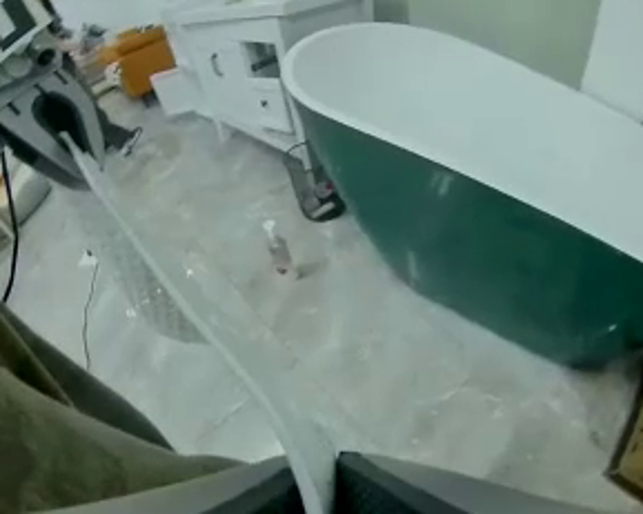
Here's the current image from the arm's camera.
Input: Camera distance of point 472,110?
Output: About 41.3 in.
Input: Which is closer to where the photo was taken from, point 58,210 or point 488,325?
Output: The closer one is point 488,325.
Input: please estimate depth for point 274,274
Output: That's 50.7 in.
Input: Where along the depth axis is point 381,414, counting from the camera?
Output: Roughly 34.2 in.
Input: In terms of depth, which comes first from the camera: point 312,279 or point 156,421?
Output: Looks like point 156,421.
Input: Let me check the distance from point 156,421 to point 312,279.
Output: About 28.7 in.
